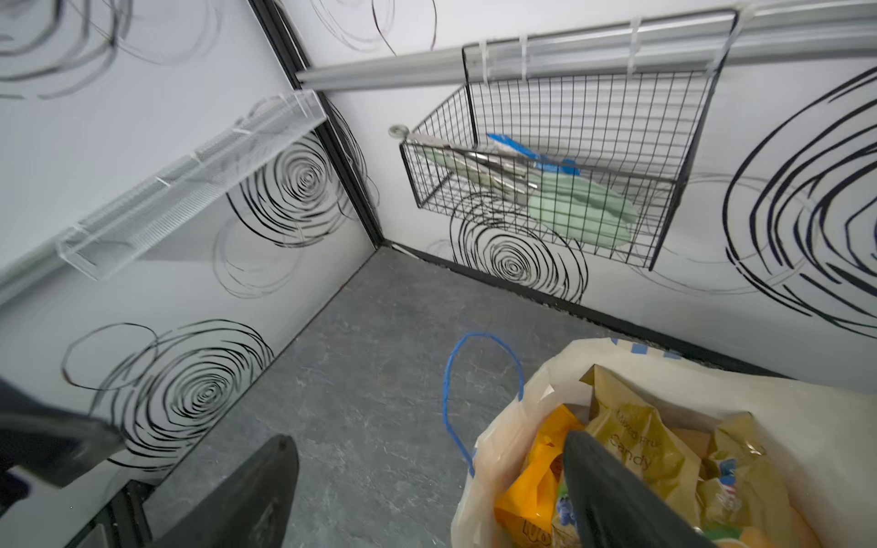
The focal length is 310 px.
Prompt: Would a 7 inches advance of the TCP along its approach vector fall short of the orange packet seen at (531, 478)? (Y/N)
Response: N

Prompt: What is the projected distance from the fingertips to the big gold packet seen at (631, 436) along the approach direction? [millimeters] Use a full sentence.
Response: Along the gripper's pointing direction, the big gold packet seen at (631, 436) lies ahead of the fingertips by 125 millimeters.

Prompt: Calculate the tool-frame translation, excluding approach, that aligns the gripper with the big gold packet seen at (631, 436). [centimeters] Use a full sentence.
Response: The alignment correction needed for the big gold packet seen at (631, 436) in the gripper frame is 18.9 centimeters to the right and 16.7 centimeters down.

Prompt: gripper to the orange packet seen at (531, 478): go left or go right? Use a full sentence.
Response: The side of the gripper that the orange packet seen at (531, 478) is on is the right.

